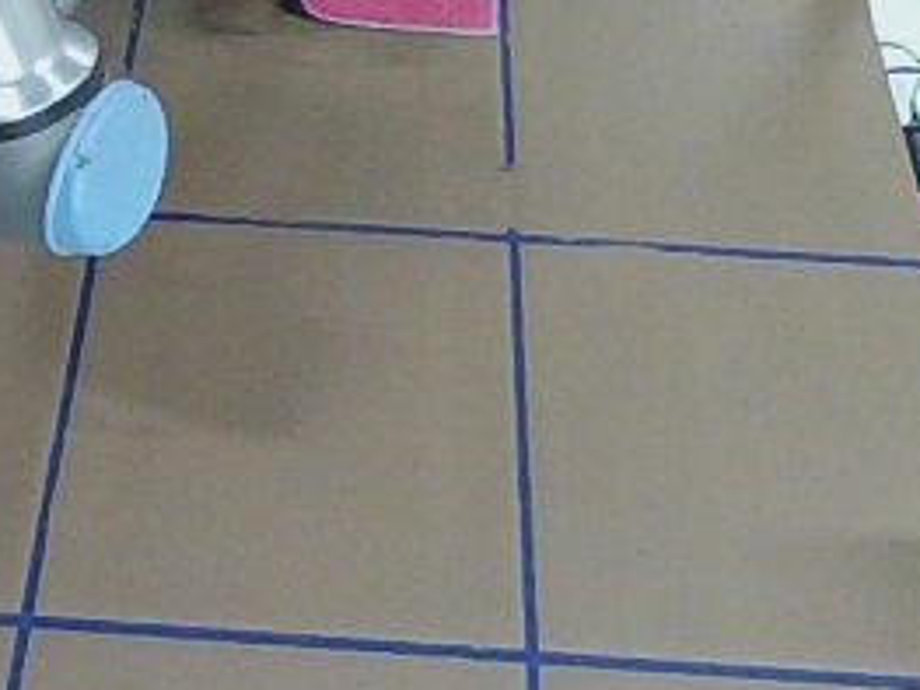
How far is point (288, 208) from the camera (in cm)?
125.5
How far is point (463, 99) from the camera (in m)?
1.336
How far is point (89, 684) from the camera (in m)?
0.995
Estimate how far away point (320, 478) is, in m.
1.090
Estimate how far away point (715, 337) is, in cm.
117.3
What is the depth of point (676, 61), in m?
1.371
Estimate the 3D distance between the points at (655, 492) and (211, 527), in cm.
37.6
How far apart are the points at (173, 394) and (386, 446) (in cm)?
19.3
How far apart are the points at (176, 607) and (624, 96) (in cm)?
70.7
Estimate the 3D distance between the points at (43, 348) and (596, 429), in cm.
49.6
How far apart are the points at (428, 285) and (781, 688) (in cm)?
44.7
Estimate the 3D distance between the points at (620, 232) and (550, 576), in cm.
36.1
